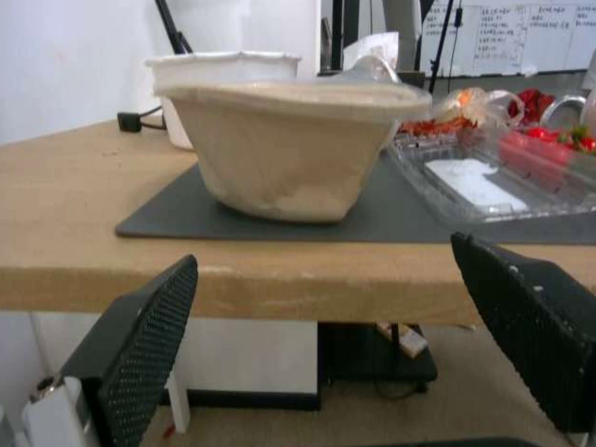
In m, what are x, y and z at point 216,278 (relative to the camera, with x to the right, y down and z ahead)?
(-0.044, 0.022, 0.166)

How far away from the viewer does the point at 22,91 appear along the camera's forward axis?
0.782 meters

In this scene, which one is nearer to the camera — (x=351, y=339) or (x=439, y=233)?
(x=439, y=233)

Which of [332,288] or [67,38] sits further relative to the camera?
[67,38]

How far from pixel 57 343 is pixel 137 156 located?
86.2 cm

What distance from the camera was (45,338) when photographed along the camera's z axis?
95.7 cm

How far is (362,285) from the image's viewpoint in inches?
6.31

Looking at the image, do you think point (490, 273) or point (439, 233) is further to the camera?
point (439, 233)

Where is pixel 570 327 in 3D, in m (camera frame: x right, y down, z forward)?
(0.061, 0.018, 0.068)

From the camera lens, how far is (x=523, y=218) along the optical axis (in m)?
0.205

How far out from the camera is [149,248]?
189 mm

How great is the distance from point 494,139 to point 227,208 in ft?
0.919

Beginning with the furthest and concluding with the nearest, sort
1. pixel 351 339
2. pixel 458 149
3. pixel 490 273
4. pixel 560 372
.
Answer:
pixel 351 339 → pixel 458 149 → pixel 490 273 → pixel 560 372

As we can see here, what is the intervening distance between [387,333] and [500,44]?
211.4 cm

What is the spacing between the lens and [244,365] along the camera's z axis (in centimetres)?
97.9

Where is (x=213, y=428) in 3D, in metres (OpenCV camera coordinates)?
(-0.266, 0.486, 0.959)

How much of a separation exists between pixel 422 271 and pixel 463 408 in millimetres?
1085

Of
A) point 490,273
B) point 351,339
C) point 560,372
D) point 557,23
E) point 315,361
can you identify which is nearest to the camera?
point 560,372

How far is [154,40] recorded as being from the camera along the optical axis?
743 mm

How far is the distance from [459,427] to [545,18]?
8.078 feet

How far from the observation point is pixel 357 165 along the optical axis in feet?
0.596

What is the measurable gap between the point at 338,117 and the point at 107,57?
0.822 meters

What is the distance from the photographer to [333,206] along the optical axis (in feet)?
0.647
